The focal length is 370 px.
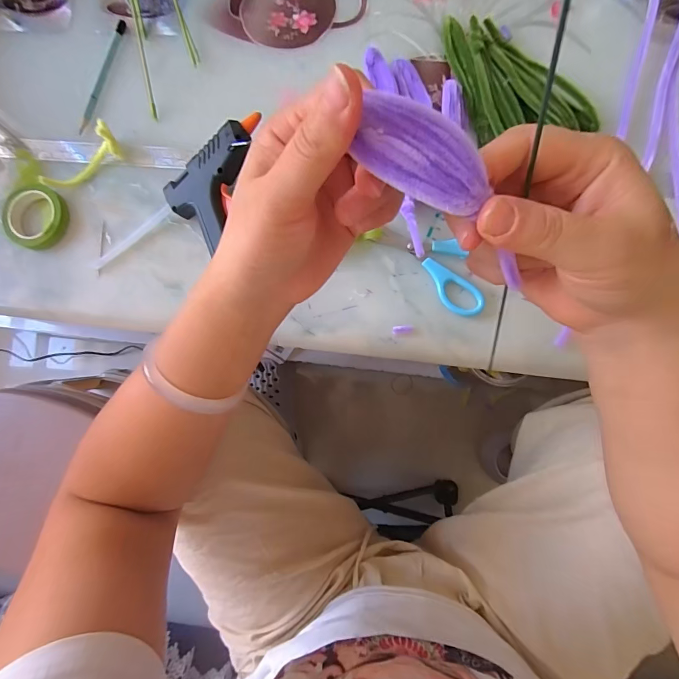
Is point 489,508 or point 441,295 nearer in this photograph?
point 441,295

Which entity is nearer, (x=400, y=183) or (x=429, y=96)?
(x=400, y=183)

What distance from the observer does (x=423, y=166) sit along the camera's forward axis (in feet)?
0.486

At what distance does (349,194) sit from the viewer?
0.580ft

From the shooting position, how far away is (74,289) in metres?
0.363

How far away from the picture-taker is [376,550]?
0.436 meters

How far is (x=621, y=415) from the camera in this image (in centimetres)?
22.5

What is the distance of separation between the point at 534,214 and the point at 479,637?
1.368ft

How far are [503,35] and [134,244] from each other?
40.0cm

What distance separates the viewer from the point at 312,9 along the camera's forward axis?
1.273ft

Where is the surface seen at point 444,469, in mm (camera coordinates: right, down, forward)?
(219, 279, 779)

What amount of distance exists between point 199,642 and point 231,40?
0.816 metres

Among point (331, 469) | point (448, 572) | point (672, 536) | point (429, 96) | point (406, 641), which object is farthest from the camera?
point (331, 469)

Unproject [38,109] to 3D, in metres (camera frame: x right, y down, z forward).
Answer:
(-0.317, -0.239, 0.380)

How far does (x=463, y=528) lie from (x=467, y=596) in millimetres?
74

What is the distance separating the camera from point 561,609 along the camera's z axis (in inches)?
13.24

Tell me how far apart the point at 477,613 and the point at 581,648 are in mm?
90

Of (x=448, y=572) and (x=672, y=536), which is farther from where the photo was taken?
(x=448, y=572)

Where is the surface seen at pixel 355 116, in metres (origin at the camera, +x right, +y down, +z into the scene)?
(0.005, -0.078, 0.134)

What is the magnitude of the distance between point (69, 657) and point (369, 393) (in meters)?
1.165

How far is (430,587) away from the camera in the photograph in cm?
40.9

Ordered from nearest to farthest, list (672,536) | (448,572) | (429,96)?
(672,536) < (429,96) < (448,572)

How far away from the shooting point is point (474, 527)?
0.430 metres
